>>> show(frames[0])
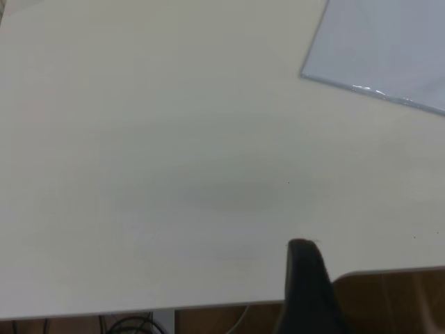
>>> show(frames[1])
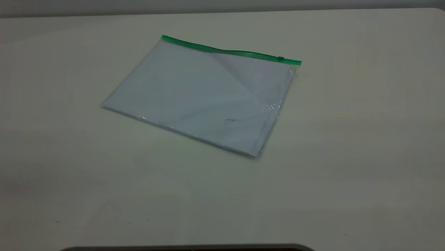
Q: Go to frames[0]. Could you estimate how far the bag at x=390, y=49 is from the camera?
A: 58.2 centimeters
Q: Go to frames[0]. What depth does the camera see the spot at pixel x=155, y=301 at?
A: 45.4 centimeters
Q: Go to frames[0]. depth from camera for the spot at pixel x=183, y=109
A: 55.7 centimeters
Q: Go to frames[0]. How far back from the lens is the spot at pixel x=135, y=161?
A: 52.7 centimeters
